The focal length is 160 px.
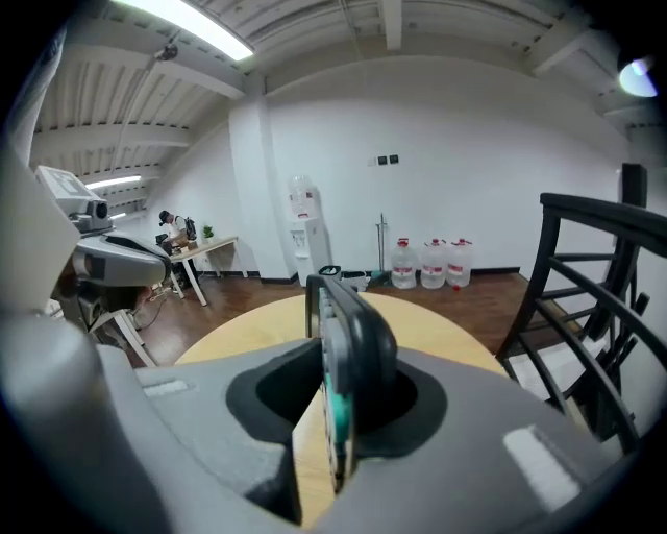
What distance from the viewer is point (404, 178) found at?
1.42 m

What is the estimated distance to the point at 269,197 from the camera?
1.68 metres

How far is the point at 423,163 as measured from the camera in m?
1.30

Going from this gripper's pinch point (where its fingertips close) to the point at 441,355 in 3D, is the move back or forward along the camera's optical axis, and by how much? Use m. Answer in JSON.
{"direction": "forward", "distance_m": 0.079}

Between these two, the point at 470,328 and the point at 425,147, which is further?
the point at 425,147

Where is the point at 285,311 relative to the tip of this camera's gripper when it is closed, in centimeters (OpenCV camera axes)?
(-12.2, 6.5, 26.7)

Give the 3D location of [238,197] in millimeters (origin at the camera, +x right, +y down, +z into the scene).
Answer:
(-1464, -989, 2022)

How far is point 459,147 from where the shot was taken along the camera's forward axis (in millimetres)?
1124

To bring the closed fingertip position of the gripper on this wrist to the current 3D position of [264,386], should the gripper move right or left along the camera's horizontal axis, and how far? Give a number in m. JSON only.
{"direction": "left", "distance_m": 0.028}

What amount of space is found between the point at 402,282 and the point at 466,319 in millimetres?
728

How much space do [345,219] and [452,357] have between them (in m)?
1.68

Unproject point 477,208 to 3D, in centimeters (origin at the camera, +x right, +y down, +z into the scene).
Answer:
(149.6, -59.5, 129.0)

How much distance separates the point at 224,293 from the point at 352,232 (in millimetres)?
2084

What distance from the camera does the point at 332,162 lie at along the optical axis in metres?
1.53

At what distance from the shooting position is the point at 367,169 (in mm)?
1475

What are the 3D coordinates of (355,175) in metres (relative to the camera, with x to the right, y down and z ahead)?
(0.202, -0.931, 1.527)

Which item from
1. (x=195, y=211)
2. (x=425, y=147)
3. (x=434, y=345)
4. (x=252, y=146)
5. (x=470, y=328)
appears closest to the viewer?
(x=434, y=345)

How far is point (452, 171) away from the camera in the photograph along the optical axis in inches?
48.94

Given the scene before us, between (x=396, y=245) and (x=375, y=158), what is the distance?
0.96 metres

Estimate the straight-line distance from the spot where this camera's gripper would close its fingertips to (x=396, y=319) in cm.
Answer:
21.6

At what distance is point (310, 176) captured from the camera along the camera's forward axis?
1646 millimetres

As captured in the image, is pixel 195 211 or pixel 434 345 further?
pixel 195 211

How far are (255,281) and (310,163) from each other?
73.29 inches

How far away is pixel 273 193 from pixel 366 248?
128.8 centimetres

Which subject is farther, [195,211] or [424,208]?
[195,211]

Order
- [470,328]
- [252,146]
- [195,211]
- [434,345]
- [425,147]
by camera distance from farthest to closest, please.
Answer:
[195,211], [252,146], [425,147], [470,328], [434,345]

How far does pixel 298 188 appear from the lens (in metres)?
1.49
